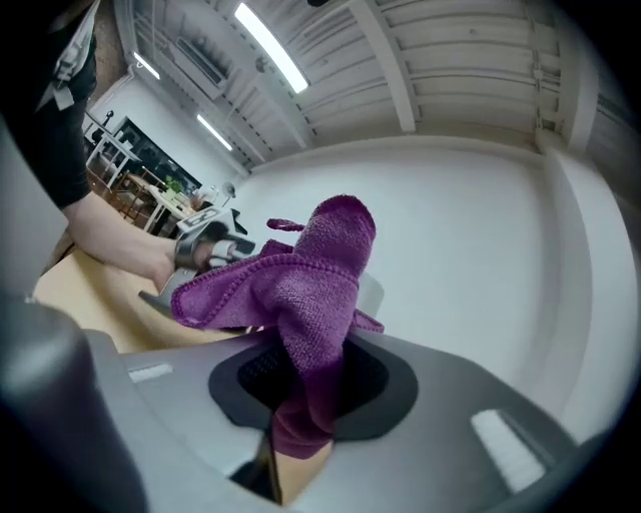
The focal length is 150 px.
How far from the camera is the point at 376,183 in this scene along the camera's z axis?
1.209 meters

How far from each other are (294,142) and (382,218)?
2.508 m

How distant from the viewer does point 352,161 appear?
1557 millimetres

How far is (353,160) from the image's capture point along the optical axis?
61.23 inches

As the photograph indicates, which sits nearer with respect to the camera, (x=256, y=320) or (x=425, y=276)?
(x=256, y=320)

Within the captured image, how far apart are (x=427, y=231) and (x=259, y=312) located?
3.295 feet

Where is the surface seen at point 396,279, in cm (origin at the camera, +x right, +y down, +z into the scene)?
(42.7, 15.1, 78.2)

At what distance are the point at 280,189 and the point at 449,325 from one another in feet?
7.667

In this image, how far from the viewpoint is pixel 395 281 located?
2.561 ft

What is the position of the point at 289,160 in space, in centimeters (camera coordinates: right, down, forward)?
(-54.5, -171.0, 258.1)

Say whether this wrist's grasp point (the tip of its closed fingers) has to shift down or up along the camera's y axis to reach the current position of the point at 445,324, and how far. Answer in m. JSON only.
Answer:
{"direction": "down", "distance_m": 0.283}

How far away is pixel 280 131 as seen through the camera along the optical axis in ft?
7.805

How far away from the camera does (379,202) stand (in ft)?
3.602

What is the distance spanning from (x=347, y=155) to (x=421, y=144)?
33.86 inches

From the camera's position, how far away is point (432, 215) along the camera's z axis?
2.701 feet

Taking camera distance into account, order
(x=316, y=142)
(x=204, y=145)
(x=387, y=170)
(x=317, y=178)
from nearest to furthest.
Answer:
(x=387, y=170) → (x=317, y=178) → (x=316, y=142) → (x=204, y=145)

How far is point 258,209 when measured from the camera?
7.215 ft

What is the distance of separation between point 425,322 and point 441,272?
27.2 cm

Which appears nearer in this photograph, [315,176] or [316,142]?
[315,176]

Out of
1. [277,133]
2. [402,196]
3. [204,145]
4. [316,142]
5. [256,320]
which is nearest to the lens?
[256,320]

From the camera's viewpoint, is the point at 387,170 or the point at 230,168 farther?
the point at 230,168

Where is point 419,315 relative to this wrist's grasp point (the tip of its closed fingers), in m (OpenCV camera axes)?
(0.497, 0.257, 0.527)

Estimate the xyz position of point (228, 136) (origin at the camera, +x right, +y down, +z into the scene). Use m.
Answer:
(-2.403, -3.071, 3.121)

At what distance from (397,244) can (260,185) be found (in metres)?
2.812

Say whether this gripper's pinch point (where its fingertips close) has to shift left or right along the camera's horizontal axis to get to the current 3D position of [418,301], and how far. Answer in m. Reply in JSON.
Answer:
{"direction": "right", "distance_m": 0.507}

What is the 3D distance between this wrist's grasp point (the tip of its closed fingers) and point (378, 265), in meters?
0.855

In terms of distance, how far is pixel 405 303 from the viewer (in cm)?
69.8
